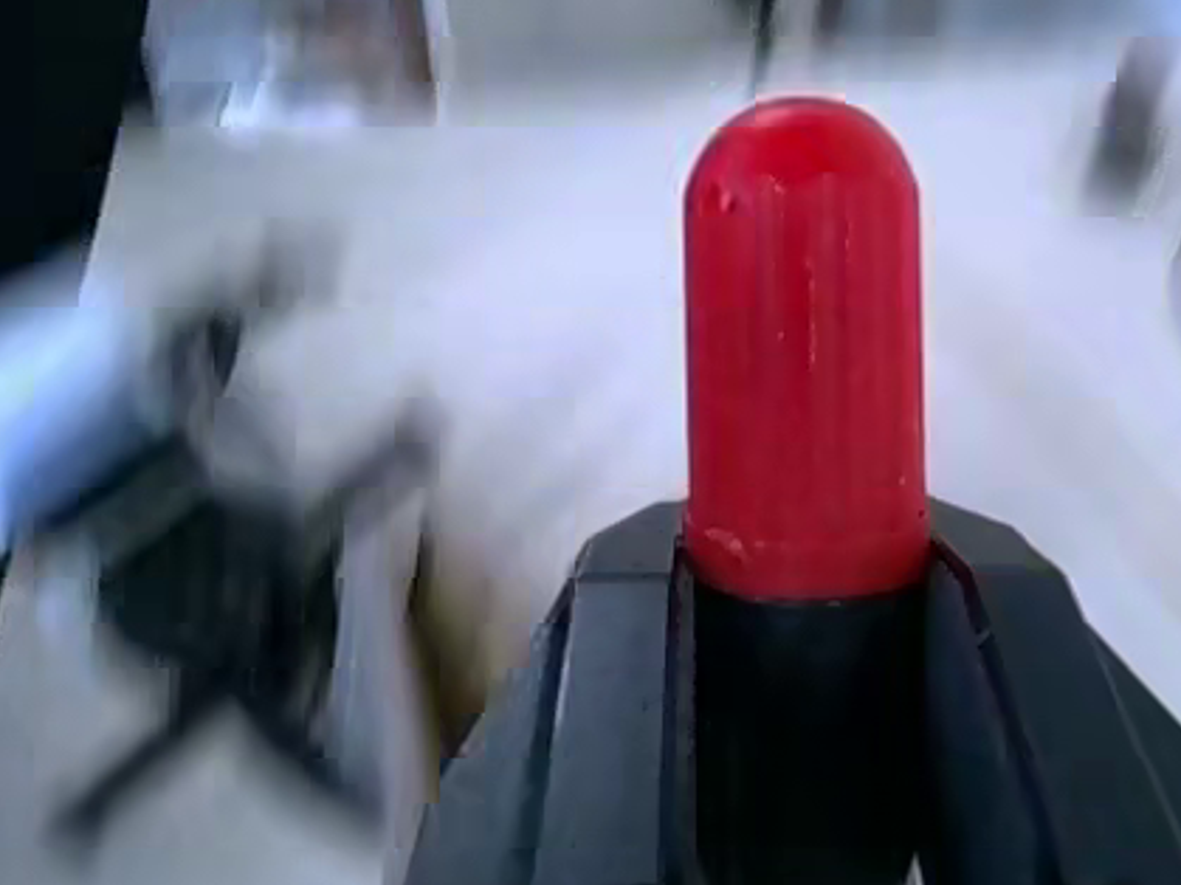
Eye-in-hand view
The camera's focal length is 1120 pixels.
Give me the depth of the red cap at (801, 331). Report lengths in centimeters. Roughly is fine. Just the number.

8

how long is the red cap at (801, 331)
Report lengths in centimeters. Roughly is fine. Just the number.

4

